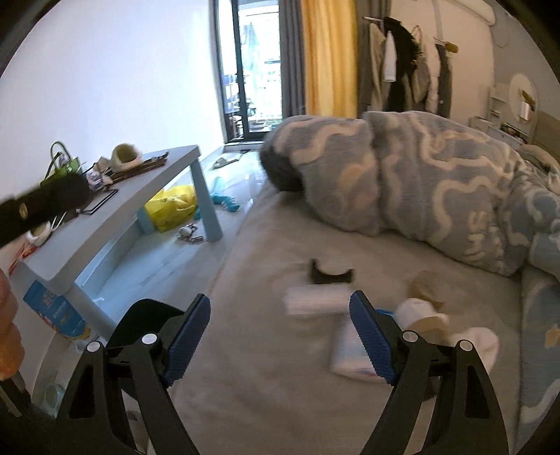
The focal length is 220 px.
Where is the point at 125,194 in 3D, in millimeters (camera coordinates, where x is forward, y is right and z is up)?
(472, -423, 114)

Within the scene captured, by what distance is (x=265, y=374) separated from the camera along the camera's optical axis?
15.6 centimetres

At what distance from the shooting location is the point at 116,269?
2.904ft

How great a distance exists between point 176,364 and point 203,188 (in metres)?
0.890

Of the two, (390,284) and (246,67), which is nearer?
(390,284)

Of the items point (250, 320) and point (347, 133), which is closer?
point (250, 320)

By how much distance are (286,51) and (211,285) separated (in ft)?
6.229

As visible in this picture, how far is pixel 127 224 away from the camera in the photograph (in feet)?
3.240

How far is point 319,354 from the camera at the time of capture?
16.9 cm

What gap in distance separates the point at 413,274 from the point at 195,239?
985 mm

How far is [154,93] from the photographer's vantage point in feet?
3.266

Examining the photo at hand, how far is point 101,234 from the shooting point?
0.366 metres

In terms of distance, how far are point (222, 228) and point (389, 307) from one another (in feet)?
3.213

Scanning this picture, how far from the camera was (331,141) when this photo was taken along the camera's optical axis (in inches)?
9.67

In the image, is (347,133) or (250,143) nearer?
(347,133)

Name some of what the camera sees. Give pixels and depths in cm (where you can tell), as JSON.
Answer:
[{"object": "pale table", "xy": [139, 195], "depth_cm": 48.4}, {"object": "paper roll", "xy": [420, 311], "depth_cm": 15.9}, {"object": "crumpled white wad", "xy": [480, 344]}, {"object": "yellow bag", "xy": [173, 207], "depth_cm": 107.9}, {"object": "white folded tissue", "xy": [315, 300], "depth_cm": 18.5}, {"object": "grey bed sheet", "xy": [273, 367], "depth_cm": 16.2}]

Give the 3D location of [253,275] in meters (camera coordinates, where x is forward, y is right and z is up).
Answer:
(0.251, -0.030, -0.047)

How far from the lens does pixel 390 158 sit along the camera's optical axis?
26.3 centimetres
